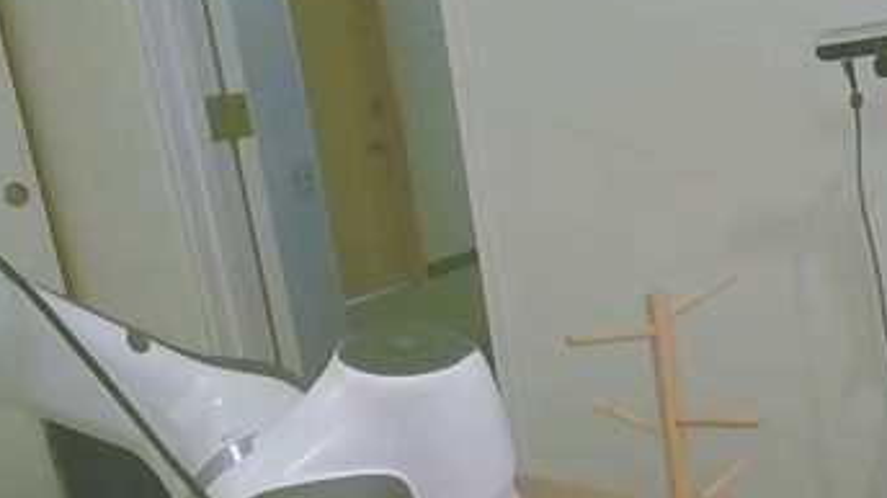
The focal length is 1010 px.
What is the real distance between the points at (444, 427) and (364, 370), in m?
0.049
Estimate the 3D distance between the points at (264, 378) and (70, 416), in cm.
10.5
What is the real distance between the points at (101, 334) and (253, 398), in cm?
8.5
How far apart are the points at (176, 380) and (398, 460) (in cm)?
14.6
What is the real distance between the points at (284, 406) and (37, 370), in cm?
12.4
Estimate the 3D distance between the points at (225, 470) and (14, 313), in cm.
12.1
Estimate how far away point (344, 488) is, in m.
0.491
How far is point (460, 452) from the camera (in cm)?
51.8
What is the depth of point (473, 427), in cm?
52.0
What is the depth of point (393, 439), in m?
0.504
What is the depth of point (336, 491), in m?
0.489
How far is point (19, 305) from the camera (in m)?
0.474
